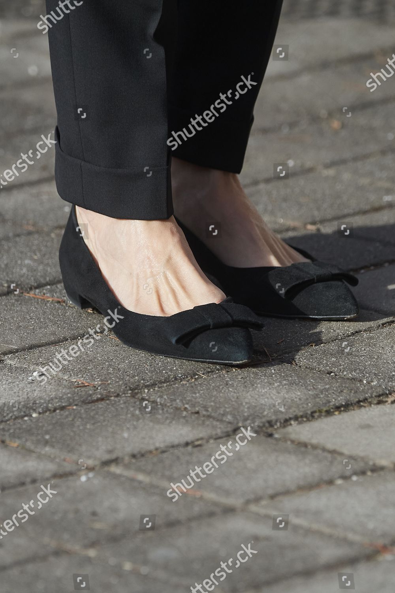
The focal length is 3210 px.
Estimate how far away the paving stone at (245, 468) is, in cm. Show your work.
Endpoints: (129, 474), (359, 459)
Physical size ~ 20.8 cm
Apparent size = sqrt((359 - 129)**2 + (474 - 459)**2) = 230 px
Distance from the camera = focal length * physical size / apparent size = 3210 * 20.8 / 230 = 290.3 cm
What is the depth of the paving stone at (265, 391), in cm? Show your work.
Endpoints: (159, 403), (375, 387)
Physical size ~ 20.3 cm
Apparent size = sqrt((375 - 159)**2 + (403 - 387)**2) = 217 px
Distance from the camera = focal length * physical size / apparent size = 3210 * 20.3 / 217 = 300.3 cm
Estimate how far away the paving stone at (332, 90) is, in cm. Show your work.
Endpoints: (255, 115), (394, 78)
Physical size ~ 19.3 cm
Apparent size = sqrt((394 - 255)**2 + (115 - 78)**2) = 144 px
Distance from the camera = focal length * physical size / apparent size = 3210 * 19.3 / 144 = 430.2 cm
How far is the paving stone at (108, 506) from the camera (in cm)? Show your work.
Endpoints: (1, 548), (216, 506)
Physical size ~ 19.5 cm
Apparent size = sqrt((216 - 1)**2 + (548 - 506)**2) = 219 px
Distance from the camera = focal length * physical size / apparent size = 3210 * 19.5 / 219 = 285.8 cm
